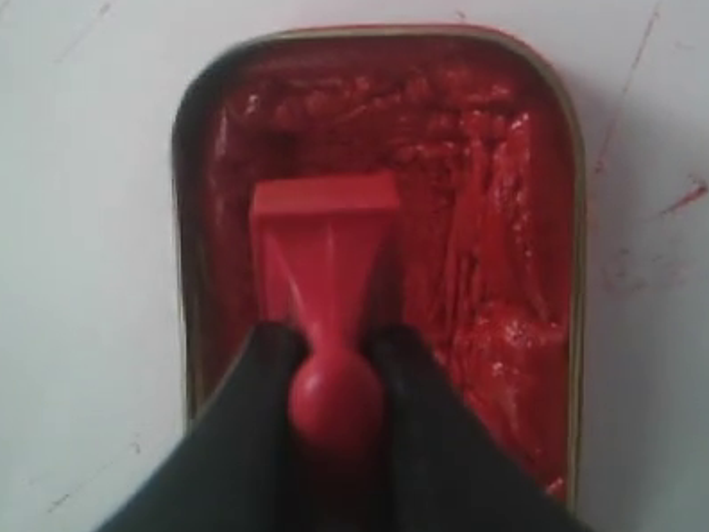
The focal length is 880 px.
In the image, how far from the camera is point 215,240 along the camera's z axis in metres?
0.186

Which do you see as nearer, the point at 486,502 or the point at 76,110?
the point at 486,502

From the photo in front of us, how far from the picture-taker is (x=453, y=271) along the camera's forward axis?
187mm

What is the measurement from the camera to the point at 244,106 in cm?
17.7

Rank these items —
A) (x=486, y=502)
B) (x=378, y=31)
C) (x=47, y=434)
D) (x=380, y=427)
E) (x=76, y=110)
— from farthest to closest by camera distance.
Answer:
(x=47, y=434) > (x=76, y=110) > (x=378, y=31) > (x=380, y=427) > (x=486, y=502)

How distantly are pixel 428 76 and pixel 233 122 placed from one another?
41 millimetres

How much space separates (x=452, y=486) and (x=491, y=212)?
102 millimetres

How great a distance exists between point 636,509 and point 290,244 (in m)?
0.119

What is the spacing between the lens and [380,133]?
0.179 meters

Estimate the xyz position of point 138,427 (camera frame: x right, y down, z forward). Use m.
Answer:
(-0.053, 0.040, 0.221)

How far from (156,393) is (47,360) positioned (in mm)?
30

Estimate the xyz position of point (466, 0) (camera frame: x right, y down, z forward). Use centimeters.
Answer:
(2.3, -5.4, 17.8)

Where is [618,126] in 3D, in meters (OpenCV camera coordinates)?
(0.053, -0.028, 0.178)

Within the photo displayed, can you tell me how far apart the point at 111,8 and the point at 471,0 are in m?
0.081

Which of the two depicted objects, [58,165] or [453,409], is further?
[58,165]

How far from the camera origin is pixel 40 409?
22.6 centimetres

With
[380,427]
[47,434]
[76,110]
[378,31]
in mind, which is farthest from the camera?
[47,434]

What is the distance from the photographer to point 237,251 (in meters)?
0.188

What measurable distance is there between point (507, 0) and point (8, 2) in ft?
0.376

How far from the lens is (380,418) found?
103mm

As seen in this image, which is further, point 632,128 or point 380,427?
point 632,128

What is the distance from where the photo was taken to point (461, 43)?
164mm

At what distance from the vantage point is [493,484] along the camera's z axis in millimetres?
83
